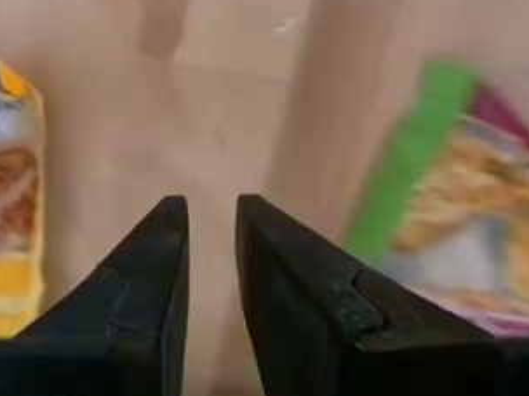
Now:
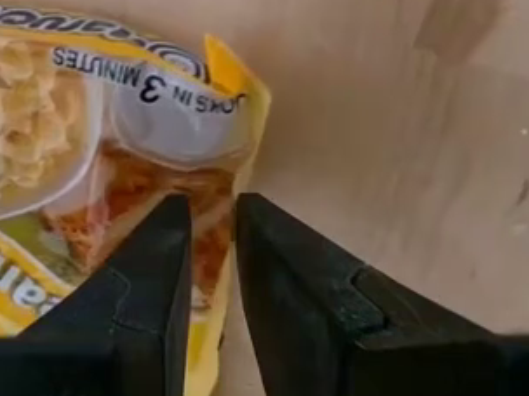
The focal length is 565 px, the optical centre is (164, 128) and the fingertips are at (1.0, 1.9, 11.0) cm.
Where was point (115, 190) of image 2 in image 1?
out of view
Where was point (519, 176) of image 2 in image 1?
[215, 126]
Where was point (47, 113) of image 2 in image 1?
out of view
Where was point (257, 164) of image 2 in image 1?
[47, 142]
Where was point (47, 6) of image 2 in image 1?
out of view
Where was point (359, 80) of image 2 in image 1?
[107, 79]
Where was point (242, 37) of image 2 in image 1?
[22, 57]
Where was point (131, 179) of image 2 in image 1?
out of view
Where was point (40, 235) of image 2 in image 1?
out of view
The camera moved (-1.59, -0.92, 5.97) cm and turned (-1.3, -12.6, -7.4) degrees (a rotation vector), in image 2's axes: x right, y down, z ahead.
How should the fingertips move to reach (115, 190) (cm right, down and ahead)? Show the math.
Same point in image 1: out of view, so can't triangulate
Depth ≈ 10.7 cm
Right of the camera = (x - centre x) * depth / focal length = (115 - 164) * 10.7 / 565 = -0.9 cm
Down from the camera = (y - centre y) * depth / focal length = (190 - 128) * 10.7 / 565 = 1.2 cm
From the fingertips = (right, down, depth) - fingertips = (-0.9, 1.2, 10.7) - (1.0, 1.9, 11.0) = (-1.9, -0.7, -0.3) cm
Between the fingers? yes
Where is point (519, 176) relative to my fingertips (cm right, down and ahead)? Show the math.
Same point in image 1: (215, 126)
Lens distortion: small
Corrected for the turn = (215, 126) rotated by (1.3, 12.6, 7.4) degrees = (345, 128)
Parallax in x = 345 - 519 = -174 px
Pixels from centre = 345 - 164 = 181 px
Depth = (focal length * move right - pixels from centre * move ahead) / parallax = (565 * (-1.59) - 181 * 5.97) / (-174) = (-898.35 - 1080.57) / (-174) = -1978.92 / (-174) = 11.4 cm
Right of the camera = (x - centre x) * depth / focal length = (519 - 164) * 11.4 / 565 = 7.2 cm
Down from the camera = (y - centre y) * depth / focal length = (176 - 128) * 11.4 / 565 = 1.0 cm
From the fingertips = (right, down, depth) - fingertips = (7.2, 1.0, 11.4) - (1.0, 1.9, 11.0) = (6.2, -0.9, 0.4) cm
Between the fingers? no
